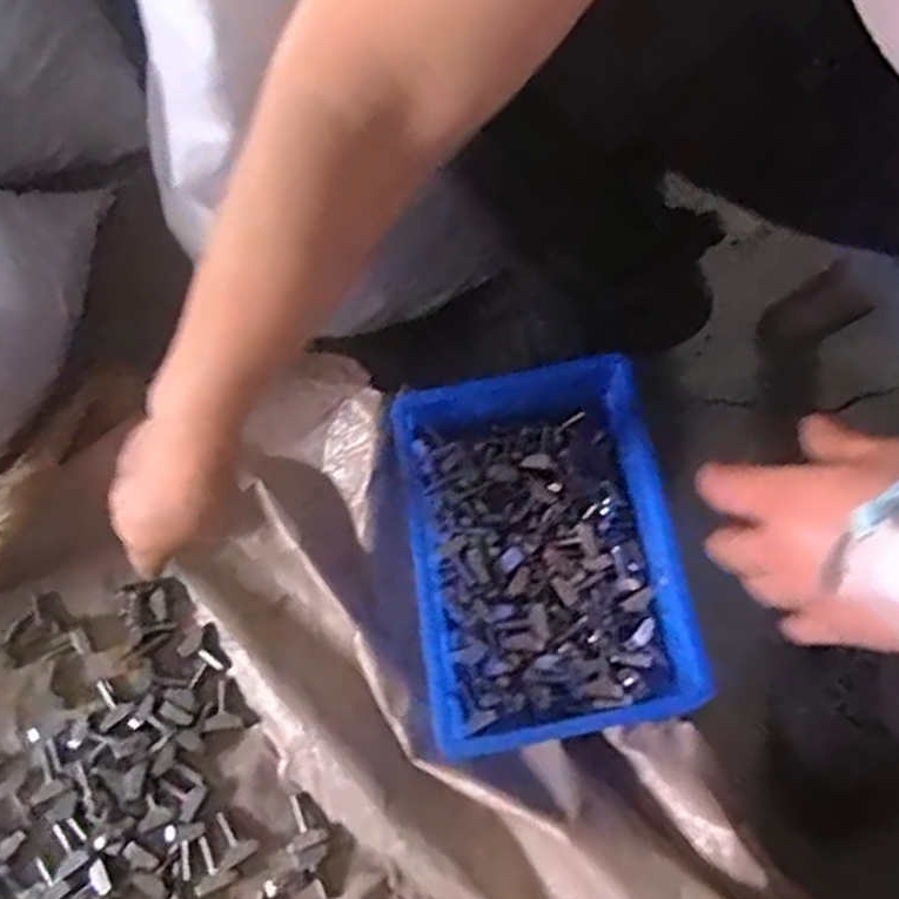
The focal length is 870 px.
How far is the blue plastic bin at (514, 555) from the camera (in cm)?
60.4
